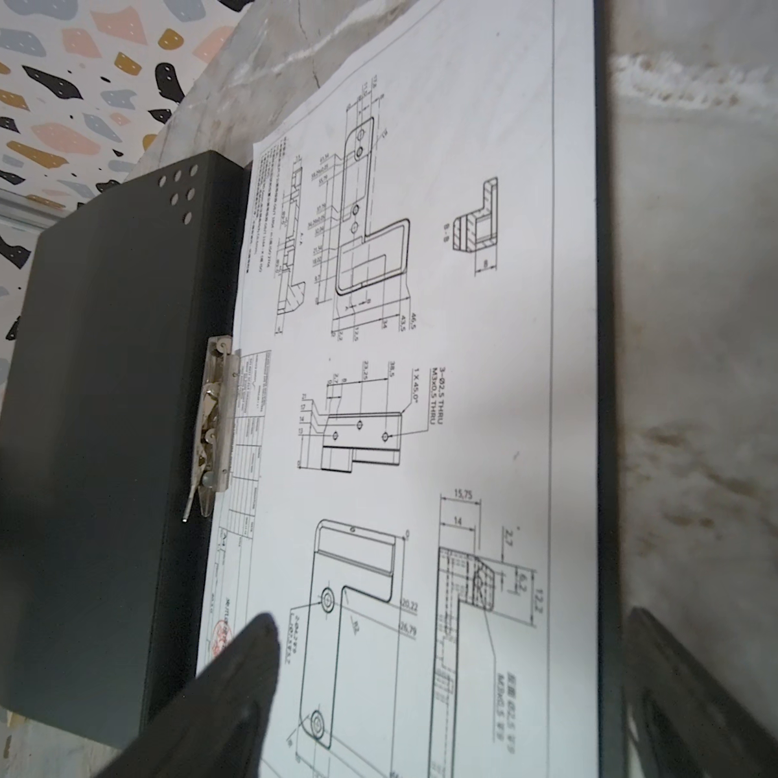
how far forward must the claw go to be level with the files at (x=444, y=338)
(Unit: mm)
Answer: 72
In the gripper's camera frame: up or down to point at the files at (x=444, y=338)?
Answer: up
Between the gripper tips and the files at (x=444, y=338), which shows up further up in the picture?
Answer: the files at (x=444, y=338)
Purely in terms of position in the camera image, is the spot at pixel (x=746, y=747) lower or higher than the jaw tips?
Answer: lower
